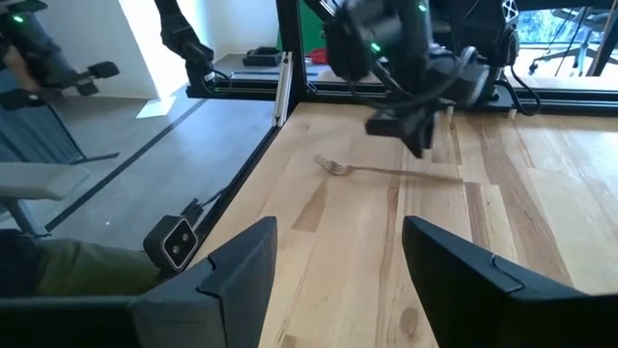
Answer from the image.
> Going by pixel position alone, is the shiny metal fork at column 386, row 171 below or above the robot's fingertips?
Above.
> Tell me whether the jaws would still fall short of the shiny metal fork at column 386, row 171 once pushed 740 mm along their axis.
No.
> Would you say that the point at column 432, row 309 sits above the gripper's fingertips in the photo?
No.
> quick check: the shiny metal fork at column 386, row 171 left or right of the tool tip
right
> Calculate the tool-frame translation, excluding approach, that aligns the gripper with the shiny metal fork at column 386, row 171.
97 mm to the right, 106 mm down.
